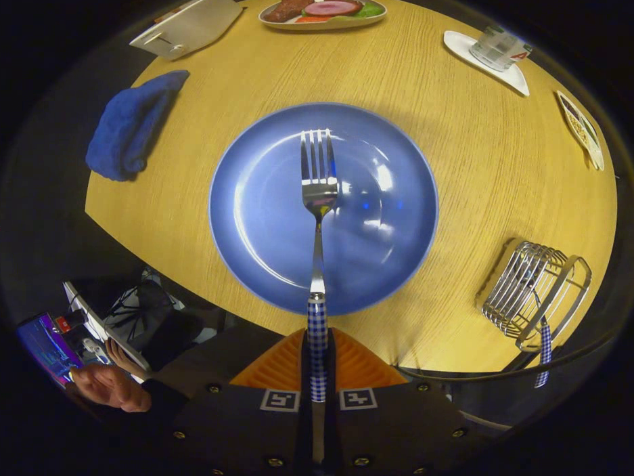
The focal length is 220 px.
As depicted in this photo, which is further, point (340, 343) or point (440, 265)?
point (440, 265)

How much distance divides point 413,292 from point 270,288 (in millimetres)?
144

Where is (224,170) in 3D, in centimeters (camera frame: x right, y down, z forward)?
(-8.7, -7.3, 18.9)

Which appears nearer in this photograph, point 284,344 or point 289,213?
point 284,344

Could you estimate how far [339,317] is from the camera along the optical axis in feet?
0.739

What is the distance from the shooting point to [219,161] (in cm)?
18.1

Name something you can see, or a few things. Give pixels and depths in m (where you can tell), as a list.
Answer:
- small dish [582,131]
- folded blue towel [129,124]
- wire cutlery holder [528,290]
- white coaster [463,47]
- round blue plate [260,215]: 0.209 m
- white tray [186,25]

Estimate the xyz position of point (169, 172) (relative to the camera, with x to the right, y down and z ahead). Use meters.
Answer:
(-0.188, -0.097, 0.226)

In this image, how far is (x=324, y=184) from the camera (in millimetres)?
152

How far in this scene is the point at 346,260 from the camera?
0.670 feet

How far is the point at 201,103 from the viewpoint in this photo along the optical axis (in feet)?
0.663

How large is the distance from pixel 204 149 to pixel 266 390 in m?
0.262

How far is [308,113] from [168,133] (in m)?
0.201

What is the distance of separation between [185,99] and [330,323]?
0.383 metres

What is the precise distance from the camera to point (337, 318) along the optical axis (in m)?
0.226

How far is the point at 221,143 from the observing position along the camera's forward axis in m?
0.209

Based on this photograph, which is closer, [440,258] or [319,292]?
[319,292]

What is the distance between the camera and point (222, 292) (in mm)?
244
